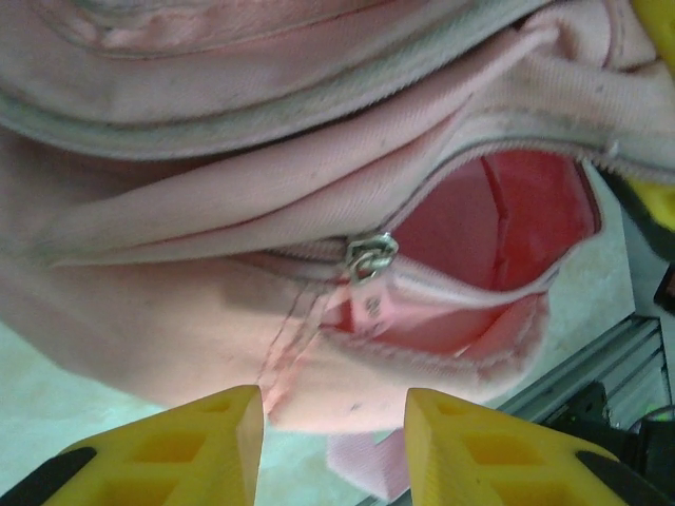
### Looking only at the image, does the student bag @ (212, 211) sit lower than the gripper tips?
no

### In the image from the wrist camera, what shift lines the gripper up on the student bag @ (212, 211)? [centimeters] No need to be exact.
3 centimeters to the left, 4 centimeters up

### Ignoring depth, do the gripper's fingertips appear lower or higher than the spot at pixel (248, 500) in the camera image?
higher

